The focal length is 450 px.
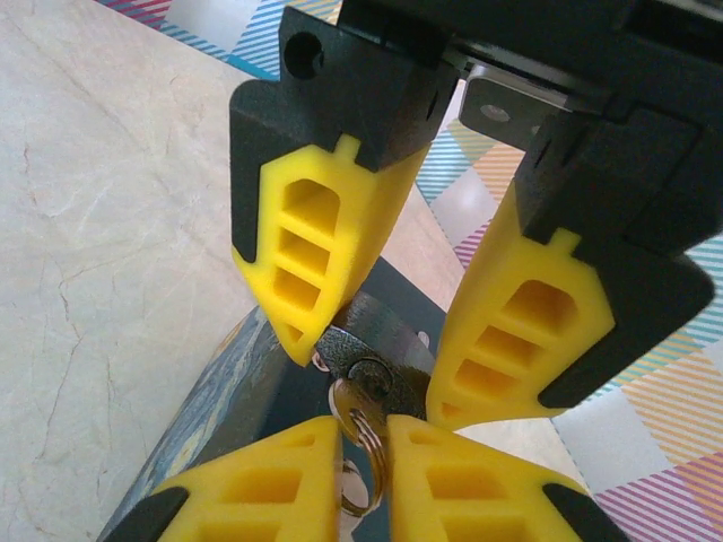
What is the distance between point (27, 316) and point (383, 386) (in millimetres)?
205

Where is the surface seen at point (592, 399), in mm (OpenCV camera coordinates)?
(268, 144, 499)

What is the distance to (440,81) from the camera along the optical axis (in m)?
0.076

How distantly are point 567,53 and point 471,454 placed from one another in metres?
0.059

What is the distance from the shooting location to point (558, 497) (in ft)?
0.199

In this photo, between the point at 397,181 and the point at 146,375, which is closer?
the point at 397,181

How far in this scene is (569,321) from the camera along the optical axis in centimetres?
6.9

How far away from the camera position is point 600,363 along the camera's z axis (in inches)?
2.77

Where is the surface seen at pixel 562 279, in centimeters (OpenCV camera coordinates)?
(3.0, 0.1, 6.3)

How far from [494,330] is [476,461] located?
0.89 inches

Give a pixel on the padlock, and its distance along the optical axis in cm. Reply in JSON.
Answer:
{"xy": [390, 356], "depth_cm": 10.1}

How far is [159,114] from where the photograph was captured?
0.381m

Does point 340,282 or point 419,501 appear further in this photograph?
point 340,282

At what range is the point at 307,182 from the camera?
0.253 ft

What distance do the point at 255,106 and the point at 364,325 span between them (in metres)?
0.055

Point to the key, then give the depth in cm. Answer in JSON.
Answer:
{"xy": [359, 409], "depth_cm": 10.0}

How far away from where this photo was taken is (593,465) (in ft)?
1.603

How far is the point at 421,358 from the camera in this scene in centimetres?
10.9

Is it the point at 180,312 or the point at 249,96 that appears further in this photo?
the point at 180,312
